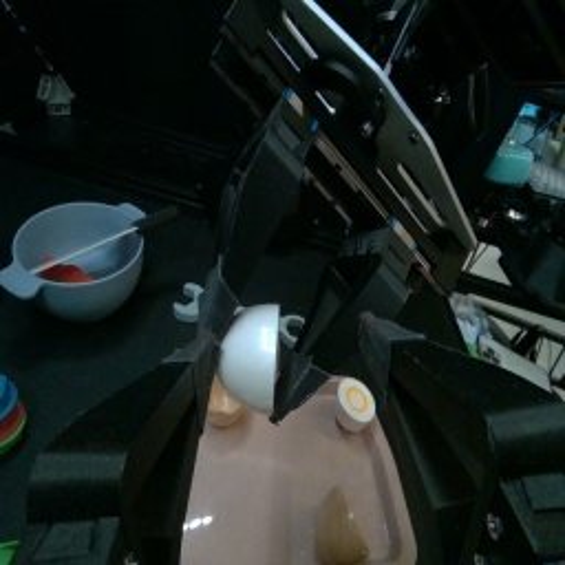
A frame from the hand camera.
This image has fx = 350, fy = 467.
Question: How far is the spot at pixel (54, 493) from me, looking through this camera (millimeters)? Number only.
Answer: 68

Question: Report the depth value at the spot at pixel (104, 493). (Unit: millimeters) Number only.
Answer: 69

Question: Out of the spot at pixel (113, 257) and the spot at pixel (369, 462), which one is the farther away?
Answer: spot at pixel (113, 257)

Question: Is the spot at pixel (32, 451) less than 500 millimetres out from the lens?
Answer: Yes

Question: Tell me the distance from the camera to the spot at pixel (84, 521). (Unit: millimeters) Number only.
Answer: 68

